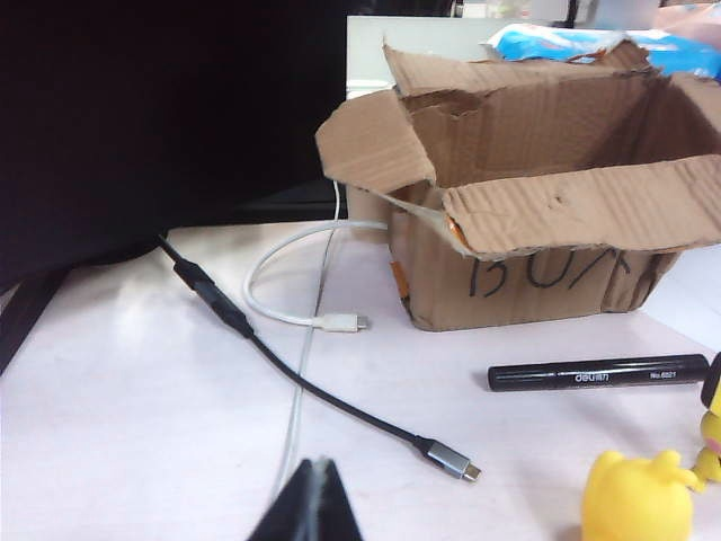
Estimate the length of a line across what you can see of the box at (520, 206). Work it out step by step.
Physical size: about 18.7 cm
Edges: (517, 62), (523, 322)
Size in pixels = sqrt((523 - 517)^2 + (322 - 62)^2) = 260 px
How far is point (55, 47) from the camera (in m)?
0.276
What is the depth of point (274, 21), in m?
0.366
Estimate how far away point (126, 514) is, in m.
0.242
